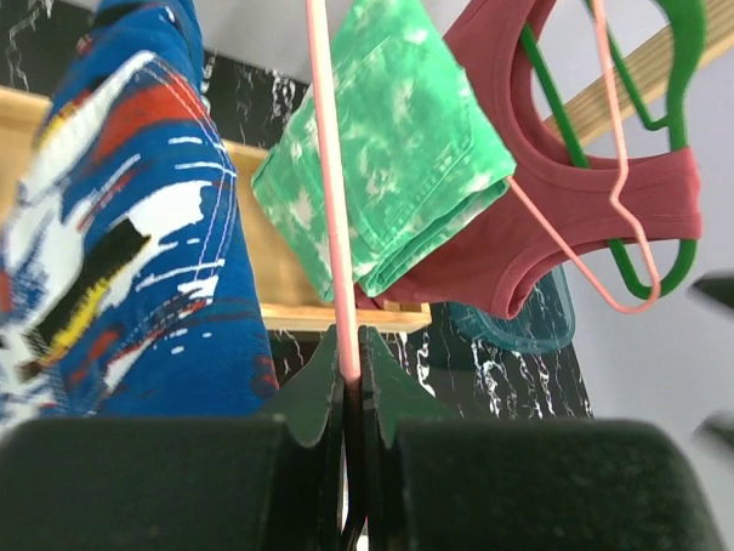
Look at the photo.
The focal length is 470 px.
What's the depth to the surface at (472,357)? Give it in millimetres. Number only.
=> 779
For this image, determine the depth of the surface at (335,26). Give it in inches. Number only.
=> 28.3
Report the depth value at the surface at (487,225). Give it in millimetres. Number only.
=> 533
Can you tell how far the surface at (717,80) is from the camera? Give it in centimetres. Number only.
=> 80.1
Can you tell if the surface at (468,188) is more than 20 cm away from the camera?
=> Yes.
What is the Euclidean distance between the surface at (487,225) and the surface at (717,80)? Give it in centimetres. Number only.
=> 60.1
